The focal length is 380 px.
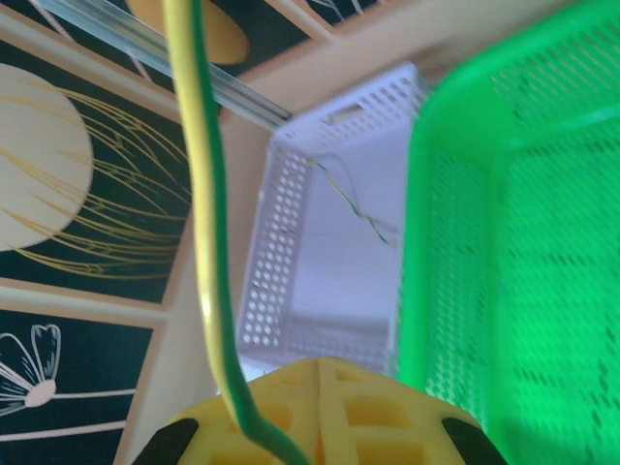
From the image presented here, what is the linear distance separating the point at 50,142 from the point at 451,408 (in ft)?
2.120

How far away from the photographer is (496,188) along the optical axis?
0.366 meters

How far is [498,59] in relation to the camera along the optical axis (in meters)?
0.305

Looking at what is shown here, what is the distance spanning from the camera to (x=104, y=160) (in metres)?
0.590

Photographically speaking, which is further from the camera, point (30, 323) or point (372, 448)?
point (30, 323)

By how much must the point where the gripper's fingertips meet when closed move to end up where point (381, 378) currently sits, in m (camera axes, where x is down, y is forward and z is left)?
(-0.006, -0.016, -0.012)

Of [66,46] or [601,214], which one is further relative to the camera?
[66,46]

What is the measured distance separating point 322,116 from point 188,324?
434mm

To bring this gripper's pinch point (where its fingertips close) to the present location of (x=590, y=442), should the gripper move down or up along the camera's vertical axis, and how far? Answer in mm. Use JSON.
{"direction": "down", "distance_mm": 112}

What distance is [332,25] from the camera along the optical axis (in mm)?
472

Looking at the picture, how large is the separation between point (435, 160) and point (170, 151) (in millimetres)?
474

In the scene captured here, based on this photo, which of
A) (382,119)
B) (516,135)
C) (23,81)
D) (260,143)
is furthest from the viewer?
(260,143)

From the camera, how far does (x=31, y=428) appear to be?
55.5 centimetres

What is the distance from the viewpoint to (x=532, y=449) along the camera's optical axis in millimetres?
294

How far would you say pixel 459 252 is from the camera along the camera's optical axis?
13.12 inches

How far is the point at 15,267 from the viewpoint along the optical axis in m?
0.532

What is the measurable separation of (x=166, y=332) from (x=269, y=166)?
349 millimetres

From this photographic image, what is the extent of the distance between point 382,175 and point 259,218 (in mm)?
181

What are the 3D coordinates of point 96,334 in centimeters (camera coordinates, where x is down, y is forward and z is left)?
(15.5, 60.1, 33.8)

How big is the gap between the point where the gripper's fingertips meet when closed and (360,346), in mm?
372

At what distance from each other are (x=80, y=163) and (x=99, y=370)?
327mm

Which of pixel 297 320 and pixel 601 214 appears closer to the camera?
pixel 601 214

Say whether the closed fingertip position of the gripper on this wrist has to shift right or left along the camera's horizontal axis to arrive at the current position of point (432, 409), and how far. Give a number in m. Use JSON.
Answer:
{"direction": "right", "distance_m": 0.019}

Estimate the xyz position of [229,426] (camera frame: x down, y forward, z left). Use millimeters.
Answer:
(31, 62, 13)

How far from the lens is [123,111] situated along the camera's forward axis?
602 millimetres

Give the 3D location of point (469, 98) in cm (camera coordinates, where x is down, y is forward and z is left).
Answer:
(-12.1, 33.2, -13.9)

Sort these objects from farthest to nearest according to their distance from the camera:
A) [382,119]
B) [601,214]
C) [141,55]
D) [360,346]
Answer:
[141,55]
[382,119]
[360,346]
[601,214]
